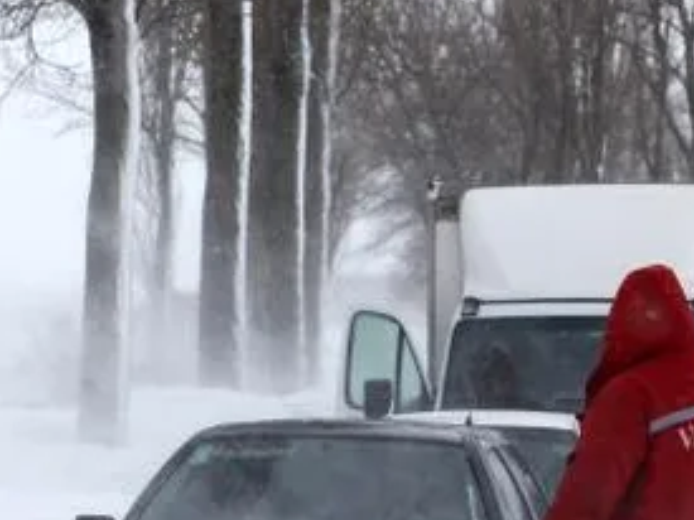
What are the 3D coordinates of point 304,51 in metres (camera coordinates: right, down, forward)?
(-0.50, -2.46, 27.84)

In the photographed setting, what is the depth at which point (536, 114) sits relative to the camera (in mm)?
44214

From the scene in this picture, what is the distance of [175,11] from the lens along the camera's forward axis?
26417 millimetres

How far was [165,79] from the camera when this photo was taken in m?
44.0

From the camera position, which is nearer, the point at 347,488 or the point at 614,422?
the point at 614,422

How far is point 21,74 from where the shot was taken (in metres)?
27.2

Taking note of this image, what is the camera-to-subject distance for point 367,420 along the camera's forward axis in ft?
29.9

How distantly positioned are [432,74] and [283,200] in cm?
2024

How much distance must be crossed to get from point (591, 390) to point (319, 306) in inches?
1006

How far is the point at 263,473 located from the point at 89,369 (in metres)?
11.4

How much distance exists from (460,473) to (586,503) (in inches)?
94.1

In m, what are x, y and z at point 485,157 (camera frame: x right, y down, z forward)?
(2.85, -2.10, 48.21)

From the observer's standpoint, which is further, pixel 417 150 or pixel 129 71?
pixel 417 150

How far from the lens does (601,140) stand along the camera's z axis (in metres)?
44.6

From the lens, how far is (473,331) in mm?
15898

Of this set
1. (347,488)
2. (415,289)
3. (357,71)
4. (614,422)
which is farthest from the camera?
(415,289)

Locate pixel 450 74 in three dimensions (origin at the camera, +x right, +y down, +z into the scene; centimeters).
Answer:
(210, -377, 4774)

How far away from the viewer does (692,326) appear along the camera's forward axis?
666 cm

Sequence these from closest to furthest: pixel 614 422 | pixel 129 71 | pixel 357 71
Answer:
1. pixel 614 422
2. pixel 129 71
3. pixel 357 71

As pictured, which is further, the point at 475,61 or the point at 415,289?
the point at 415,289

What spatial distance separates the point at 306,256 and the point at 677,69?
13174mm

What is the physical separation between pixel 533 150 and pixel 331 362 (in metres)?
7.08

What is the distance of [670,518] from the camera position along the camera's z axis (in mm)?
6551
